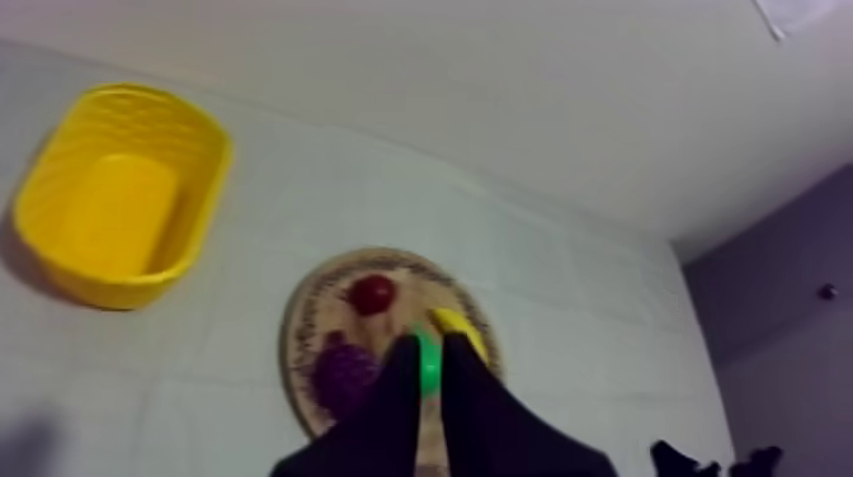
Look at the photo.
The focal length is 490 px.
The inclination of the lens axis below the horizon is 43 deg.
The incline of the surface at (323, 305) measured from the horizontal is 8 deg.
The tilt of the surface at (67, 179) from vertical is 13 deg.
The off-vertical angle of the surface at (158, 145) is 11 deg.
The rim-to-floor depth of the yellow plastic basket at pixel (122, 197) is 4.3 inches.
